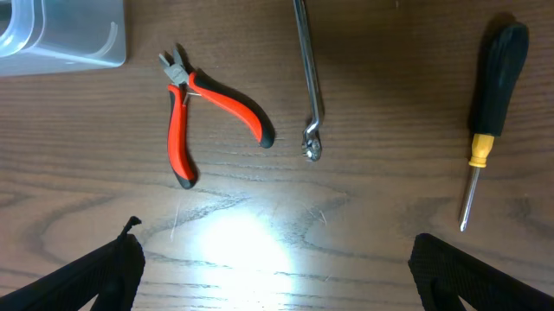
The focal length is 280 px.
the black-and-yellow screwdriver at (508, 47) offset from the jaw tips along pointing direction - 0.128 m
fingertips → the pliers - 0.163 m
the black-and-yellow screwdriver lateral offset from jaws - 0.155 m to the right
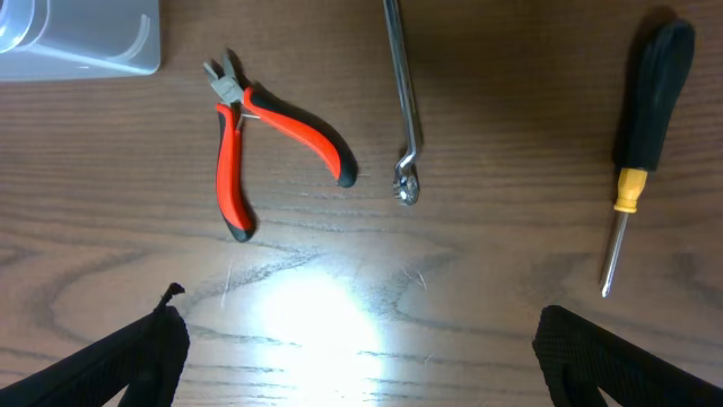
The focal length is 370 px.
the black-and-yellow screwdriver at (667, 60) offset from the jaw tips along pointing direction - 0.125 m
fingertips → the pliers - 0.164 m
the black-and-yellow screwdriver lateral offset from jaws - 0.155 m to the right
